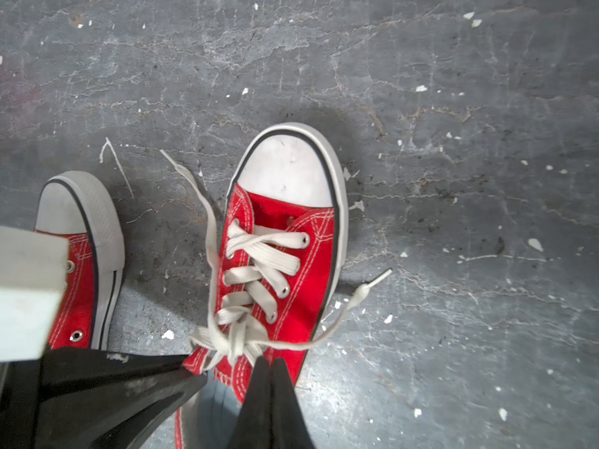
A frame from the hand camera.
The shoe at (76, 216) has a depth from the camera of 211 millimeters.
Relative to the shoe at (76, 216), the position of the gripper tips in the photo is lower.
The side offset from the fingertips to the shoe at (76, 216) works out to 168 millimeters to the left.
